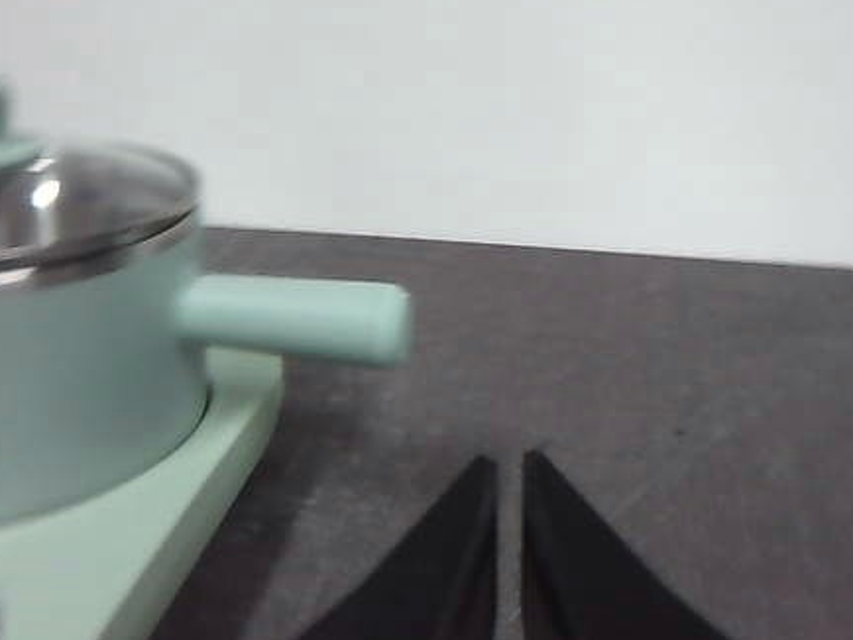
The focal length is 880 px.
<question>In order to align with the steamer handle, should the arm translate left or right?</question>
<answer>Left.</answer>
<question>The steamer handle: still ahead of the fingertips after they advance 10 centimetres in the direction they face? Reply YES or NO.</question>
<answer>YES.</answer>
